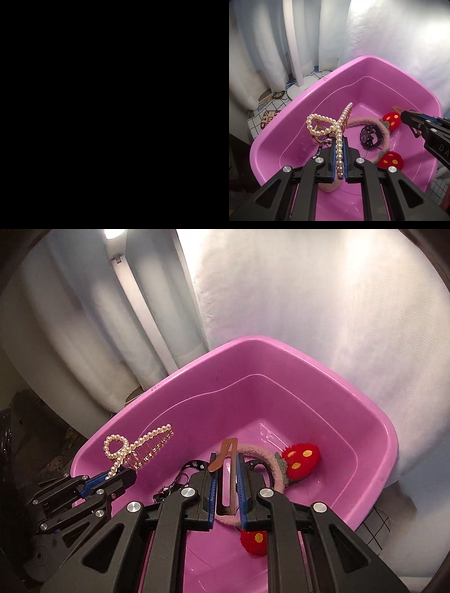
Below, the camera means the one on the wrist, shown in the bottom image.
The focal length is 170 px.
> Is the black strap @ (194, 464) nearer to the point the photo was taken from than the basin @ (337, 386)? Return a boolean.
false
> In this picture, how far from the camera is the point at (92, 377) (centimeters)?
roughly 36.9 cm
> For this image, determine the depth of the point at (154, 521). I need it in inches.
roughly 2.5 in
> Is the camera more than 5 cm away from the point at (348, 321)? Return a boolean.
true
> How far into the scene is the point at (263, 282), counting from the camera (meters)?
roughly 0.161 m
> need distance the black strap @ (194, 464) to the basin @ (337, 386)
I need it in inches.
roughly 10.9 in
